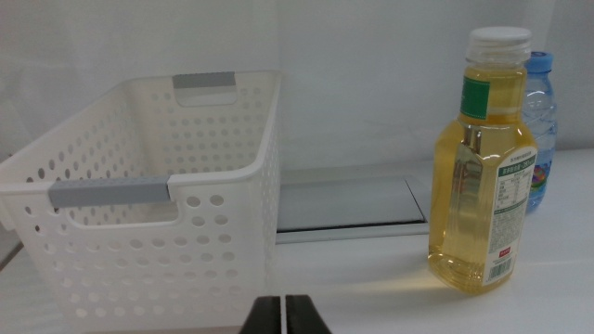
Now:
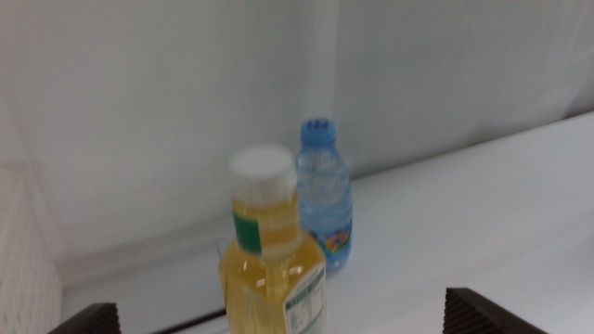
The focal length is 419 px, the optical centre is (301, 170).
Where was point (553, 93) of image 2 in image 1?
out of view
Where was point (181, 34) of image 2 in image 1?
out of view
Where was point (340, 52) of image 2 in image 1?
out of view
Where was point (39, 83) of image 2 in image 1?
out of view
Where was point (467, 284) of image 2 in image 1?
out of view
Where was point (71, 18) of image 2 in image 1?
out of view
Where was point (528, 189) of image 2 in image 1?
out of view
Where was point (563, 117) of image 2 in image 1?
out of view
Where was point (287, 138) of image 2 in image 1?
hidden
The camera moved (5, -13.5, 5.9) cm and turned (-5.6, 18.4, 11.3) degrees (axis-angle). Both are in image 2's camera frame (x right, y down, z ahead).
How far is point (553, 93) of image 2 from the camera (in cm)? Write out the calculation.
In image 1: out of view, so can't triangulate
Estimated depth ≈ 63.0 cm
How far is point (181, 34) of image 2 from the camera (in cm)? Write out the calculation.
In image 1: out of view, so can't triangulate
Estimated depth ≈ 36.4 cm
